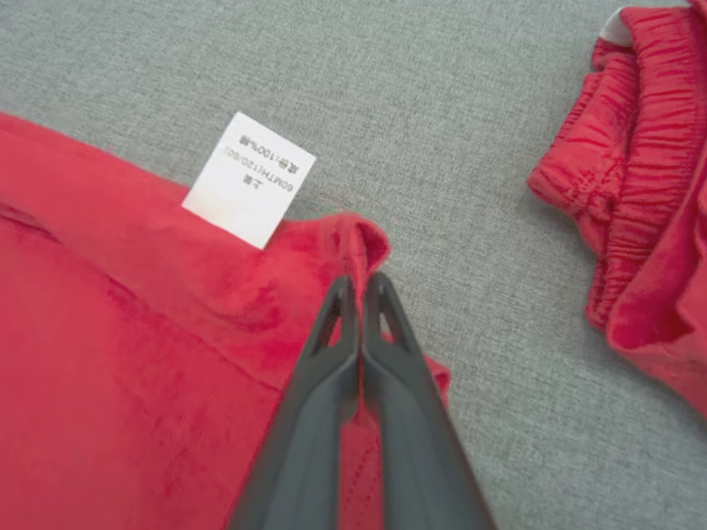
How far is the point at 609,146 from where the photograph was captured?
0.13m

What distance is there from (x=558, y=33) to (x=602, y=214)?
0.10 m

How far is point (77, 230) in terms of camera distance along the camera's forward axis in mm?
134

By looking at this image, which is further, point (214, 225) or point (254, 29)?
point (254, 29)

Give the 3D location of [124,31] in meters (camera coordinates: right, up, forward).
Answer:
(-0.096, 0.099, 0.182)

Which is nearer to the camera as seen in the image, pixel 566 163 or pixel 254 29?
pixel 566 163

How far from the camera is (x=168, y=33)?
0.597 ft

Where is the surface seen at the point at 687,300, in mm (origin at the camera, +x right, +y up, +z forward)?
(78, -8, 105)

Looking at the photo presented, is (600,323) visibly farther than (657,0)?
No

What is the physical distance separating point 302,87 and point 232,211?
0.07 meters

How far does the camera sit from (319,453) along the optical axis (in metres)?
0.07

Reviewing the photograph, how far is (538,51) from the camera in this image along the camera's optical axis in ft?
0.59

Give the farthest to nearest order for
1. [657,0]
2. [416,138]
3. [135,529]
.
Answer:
[657,0] → [416,138] → [135,529]

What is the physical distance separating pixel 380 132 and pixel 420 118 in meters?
0.02

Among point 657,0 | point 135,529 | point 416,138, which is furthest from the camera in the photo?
point 657,0

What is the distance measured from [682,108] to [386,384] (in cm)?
11.5

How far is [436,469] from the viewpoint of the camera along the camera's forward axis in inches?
2.42

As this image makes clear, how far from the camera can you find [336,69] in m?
0.17

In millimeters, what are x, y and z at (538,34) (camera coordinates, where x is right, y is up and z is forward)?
(78, 97, 185)

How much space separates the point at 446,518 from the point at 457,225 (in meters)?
0.11

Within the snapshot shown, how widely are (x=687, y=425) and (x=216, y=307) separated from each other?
0.462 ft

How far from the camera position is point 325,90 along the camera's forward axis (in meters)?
0.17

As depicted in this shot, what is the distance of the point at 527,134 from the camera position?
0.543 ft
